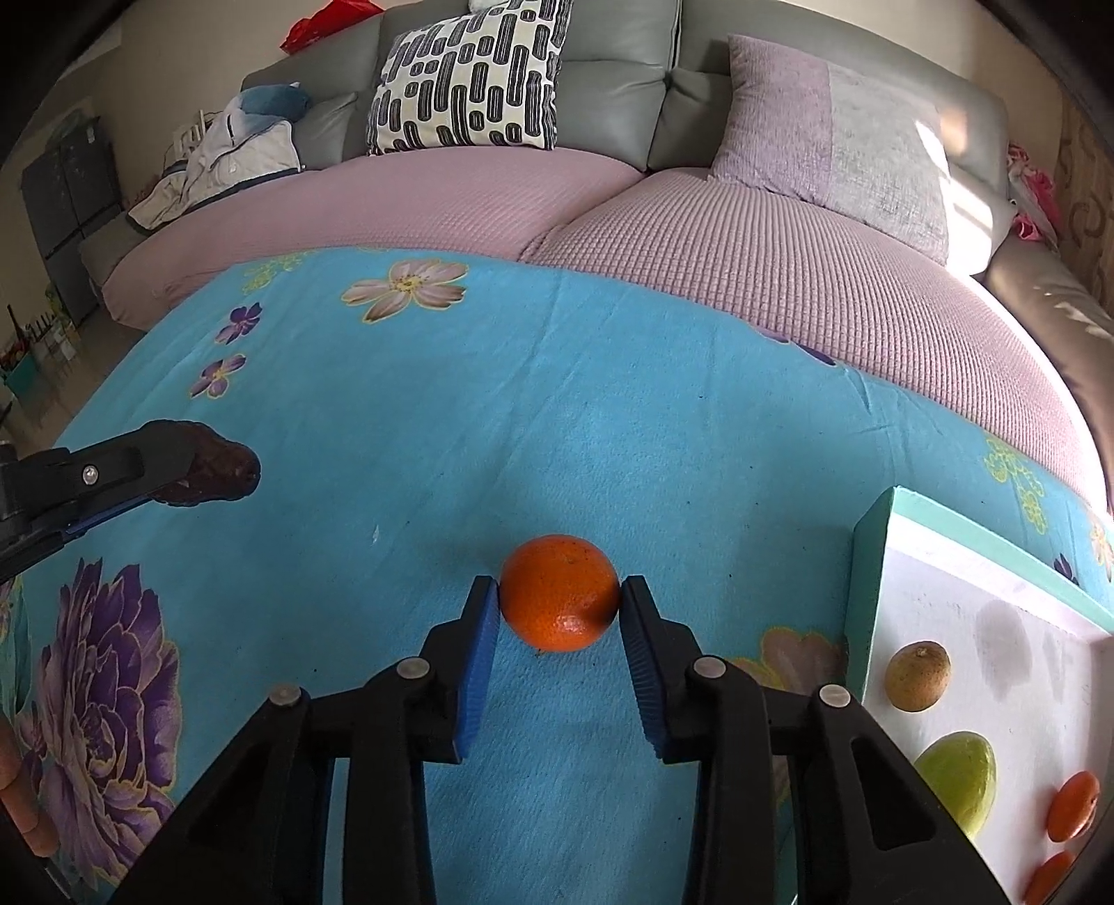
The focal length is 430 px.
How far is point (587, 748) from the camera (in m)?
0.11
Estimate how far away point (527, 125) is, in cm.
52.1
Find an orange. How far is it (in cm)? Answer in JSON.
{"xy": [558, 585], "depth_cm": 11.2}
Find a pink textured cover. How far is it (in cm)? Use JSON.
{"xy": [450, 199], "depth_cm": 38.8}
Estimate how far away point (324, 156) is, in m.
0.77
